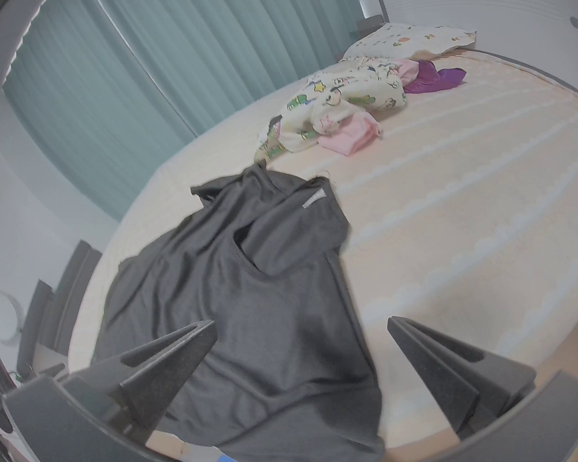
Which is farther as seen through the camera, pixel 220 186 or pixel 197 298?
pixel 220 186

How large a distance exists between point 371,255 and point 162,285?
32.5cm

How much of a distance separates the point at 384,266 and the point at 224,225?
0.233 m

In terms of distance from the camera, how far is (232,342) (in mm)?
169

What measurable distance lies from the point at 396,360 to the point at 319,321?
0.069 meters

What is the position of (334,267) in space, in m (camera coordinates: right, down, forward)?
(0.042, 0.034, 0.167)

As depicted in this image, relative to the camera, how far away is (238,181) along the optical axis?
0.335 metres

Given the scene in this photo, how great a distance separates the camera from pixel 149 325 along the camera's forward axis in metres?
0.237

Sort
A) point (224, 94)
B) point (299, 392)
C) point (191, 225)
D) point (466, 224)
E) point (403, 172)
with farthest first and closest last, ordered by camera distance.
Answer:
point (224, 94) → point (191, 225) → point (403, 172) → point (466, 224) → point (299, 392)

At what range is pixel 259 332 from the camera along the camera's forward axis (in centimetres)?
16.4

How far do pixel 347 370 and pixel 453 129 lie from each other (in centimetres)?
35.4

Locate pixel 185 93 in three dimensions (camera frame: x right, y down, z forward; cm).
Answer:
(-84.1, -109.4, 116.5)

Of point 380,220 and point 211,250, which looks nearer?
point 380,220

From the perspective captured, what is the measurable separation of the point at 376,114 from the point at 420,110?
0.091m

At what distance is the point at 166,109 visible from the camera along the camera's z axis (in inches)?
47.59

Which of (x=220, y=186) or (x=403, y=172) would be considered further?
(x=220, y=186)

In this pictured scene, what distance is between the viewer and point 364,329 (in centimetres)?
13.4

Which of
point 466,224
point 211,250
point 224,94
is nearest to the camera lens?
point 466,224

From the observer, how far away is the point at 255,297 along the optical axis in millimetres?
190

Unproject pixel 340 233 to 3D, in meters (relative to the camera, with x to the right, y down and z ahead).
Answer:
(0.054, 0.003, 0.191)

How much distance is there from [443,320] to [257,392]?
16.2 centimetres

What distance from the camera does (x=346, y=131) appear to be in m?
0.274

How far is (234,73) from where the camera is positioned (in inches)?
44.54
